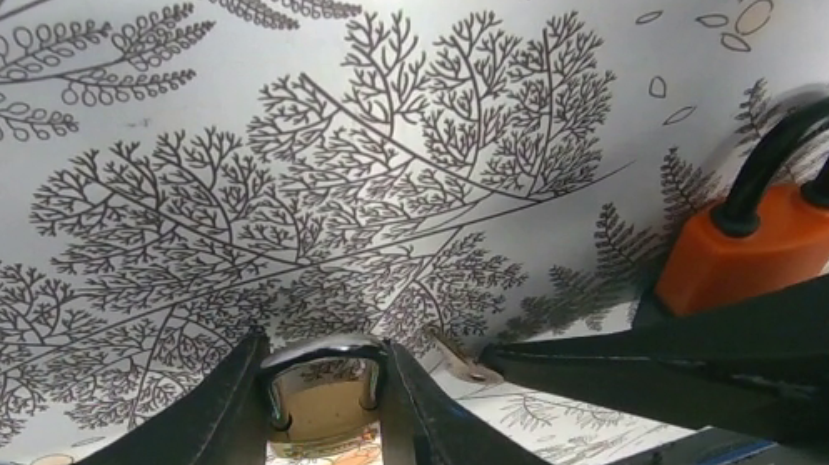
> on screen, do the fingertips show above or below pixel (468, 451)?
Above.
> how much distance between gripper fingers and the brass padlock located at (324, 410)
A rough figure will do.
17 mm.
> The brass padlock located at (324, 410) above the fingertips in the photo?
No.
